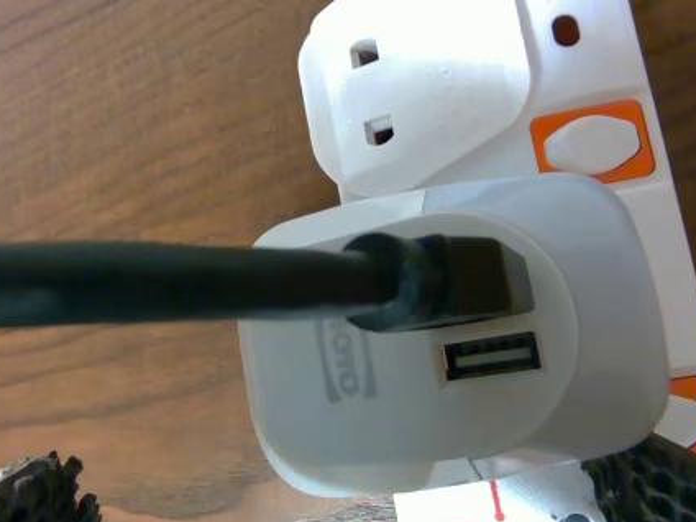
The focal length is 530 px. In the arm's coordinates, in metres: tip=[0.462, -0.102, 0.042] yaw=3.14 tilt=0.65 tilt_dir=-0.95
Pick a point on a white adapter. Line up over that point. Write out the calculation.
White adapter: pixel (526, 391)
Where the gripper would land: (314, 488)
Error right in the image ≈ 0.036 m
Error up in the image ≈ 0.020 m
Image right, in the arm's axes = (cos(yaw), sin(yaw)) = (cos(3.14), sin(3.14)) = (-1.000, 0.002)
Image up, in the arm's axes = (-sin(yaw), cos(yaw)) = (-0.002, -1.000)
Move = error right × image right + error up × image up = 0.036 × (-1.000, 0.002) + 0.020 × (-0.002, -1.000) = (-0.036, -0.020) m
Goal = tip + move = (0.462, -0.102) + (-0.036, -0.020) = (0.426, -0.122) m
Distance to move = √((-0.036)² + (-0.020)²) = 0.041 m
Lined up before moving (within 0.02 m)? 0.041 ≥ 0.02, so no
